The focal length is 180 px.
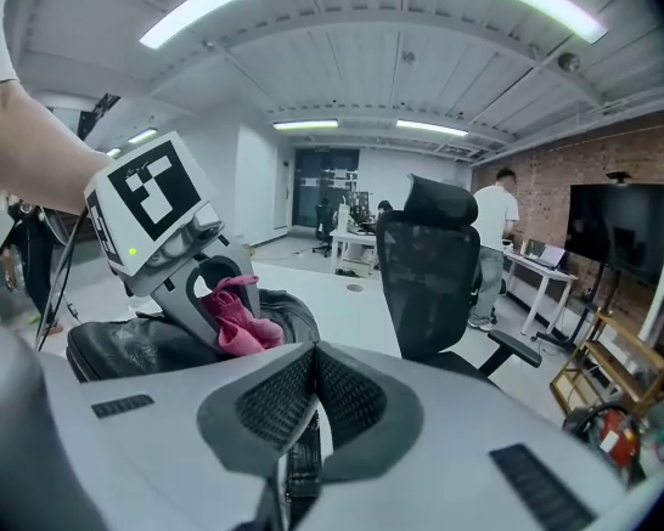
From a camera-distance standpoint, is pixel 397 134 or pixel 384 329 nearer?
pixel 384 329

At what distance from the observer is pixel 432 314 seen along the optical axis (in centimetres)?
64.8

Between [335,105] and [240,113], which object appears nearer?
[240,113]

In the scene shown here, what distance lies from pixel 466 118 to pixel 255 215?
4.42m

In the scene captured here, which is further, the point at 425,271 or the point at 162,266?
the point at 425,271

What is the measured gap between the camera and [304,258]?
3.40 meters

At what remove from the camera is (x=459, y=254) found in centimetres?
65.6

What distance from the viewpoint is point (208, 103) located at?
85.81 inches

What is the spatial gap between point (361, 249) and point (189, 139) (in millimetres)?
3898

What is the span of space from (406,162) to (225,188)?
419.8 centimetres

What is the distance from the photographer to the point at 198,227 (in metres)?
0.12

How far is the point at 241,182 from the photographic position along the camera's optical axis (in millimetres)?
2846

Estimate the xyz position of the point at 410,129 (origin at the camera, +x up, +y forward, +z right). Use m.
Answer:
(2.830, 3.174, 1.708)

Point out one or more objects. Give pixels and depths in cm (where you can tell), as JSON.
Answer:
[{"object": "cloth", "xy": [238, 317], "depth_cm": 16.0}, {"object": "black strap", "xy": [298, 464]}]

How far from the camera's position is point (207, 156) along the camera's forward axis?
8.448 feet

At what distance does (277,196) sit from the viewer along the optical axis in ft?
13.72

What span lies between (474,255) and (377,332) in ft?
2.00

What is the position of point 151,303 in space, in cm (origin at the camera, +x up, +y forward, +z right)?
(-10.5, 34.2, -45.4)
